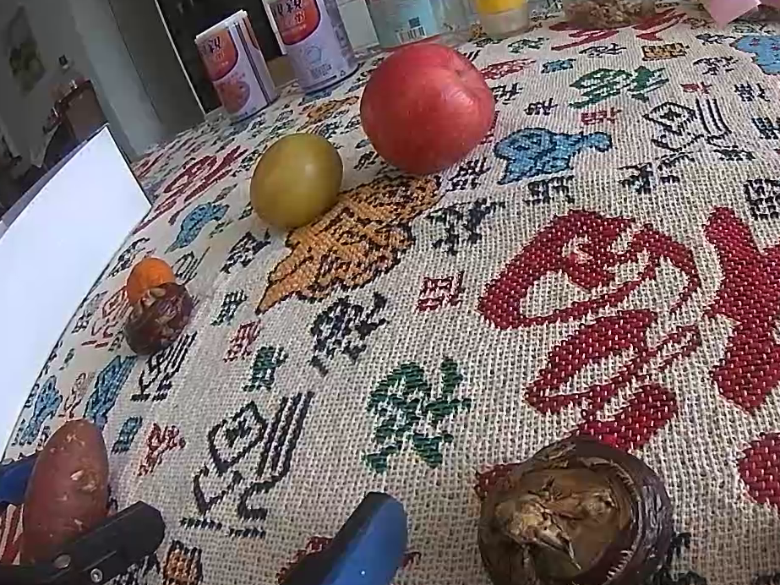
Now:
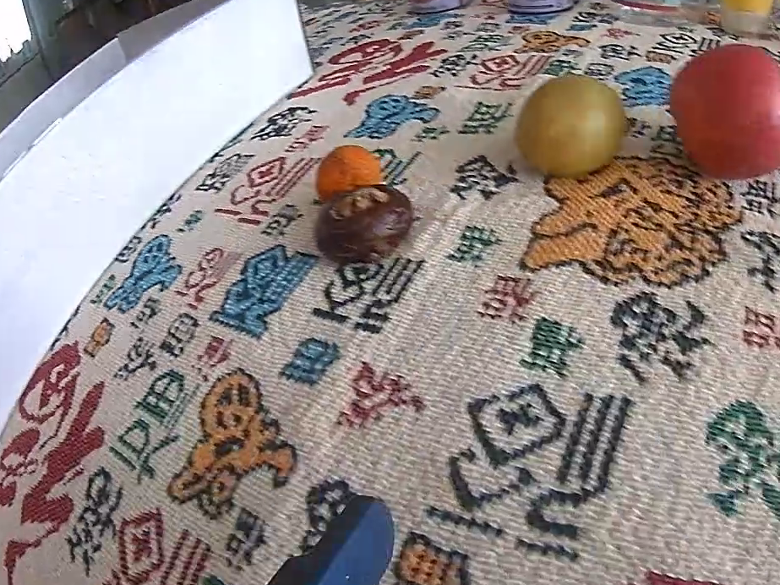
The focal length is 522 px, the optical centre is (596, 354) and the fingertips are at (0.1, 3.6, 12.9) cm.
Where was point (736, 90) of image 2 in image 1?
[393, 89]
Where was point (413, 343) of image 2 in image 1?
[183, 398]
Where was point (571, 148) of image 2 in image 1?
[284, 199]
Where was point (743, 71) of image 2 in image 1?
[397, 70]
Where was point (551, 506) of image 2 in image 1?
[251, 496]
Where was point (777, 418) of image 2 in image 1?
[437, 369]
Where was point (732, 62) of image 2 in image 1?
[390, 66]
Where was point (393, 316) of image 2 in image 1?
[174, 383]
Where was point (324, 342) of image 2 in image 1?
[135, 418]
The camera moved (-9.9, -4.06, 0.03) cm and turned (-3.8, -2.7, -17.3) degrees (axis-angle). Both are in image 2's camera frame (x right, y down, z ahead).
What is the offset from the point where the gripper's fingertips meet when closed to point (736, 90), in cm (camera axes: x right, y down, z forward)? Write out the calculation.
Same point in image 1: (393, 89)
Lens distortion: too large to triangulate
Depth ≈ 19.6 cm
Right of the camera ≈ 5.9 cm
Down from the camera ≈ -11.3 cm
Offset = (right, down, depth) − fingertips = (5.9, -11.3, 19.6) − (0.1, 3.6, 12.9) = (5.8, -14.9, 6.7) cm
Is that point where the fingertips would close? no
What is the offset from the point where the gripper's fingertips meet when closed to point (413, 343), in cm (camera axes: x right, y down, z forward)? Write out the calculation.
Same point in image 1: (183, 398)
Lens distortion: too large to triangulate
Depth ≈ 17.8 cm
Right of the camera ≈ -6.5 cm
Down from the camera ≈ -0.4 cm
Offset = (right, down, depth) − fingertips = (-6.5, -0.4, 17.8) − (0.1, 3.6, 12.9) = (-6.6, -4.0, 4.9) cm
Is that point where the fingertips would close? no
